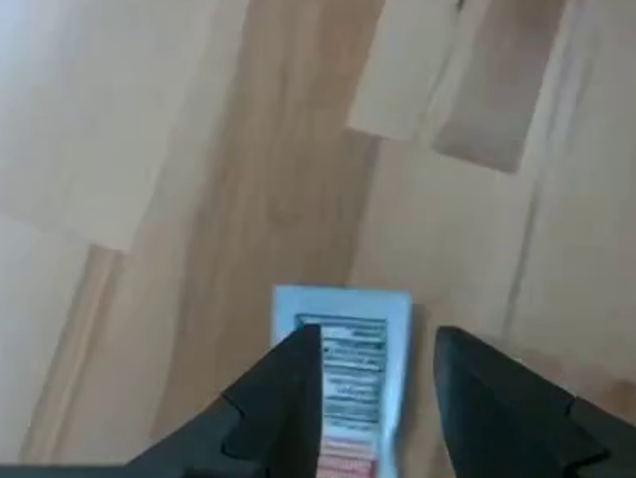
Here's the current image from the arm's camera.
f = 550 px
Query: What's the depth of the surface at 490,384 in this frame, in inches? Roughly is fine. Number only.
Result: 3
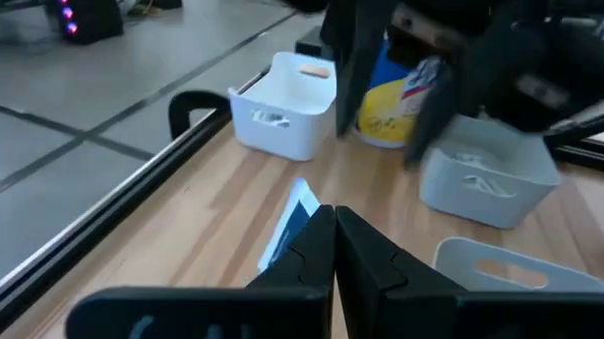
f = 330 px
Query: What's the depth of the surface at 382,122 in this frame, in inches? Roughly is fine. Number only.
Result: 20
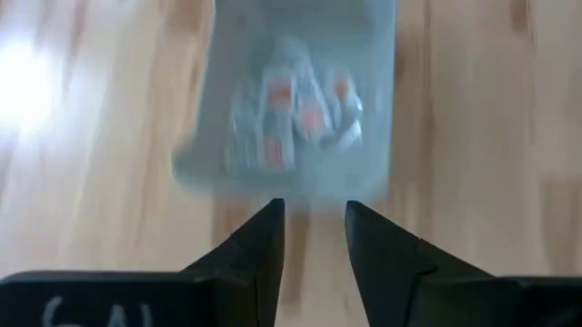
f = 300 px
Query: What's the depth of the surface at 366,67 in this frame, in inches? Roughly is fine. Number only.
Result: 11
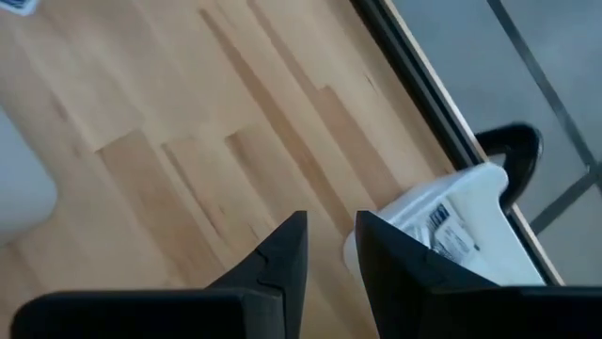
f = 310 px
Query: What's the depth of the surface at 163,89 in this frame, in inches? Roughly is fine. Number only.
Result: 10
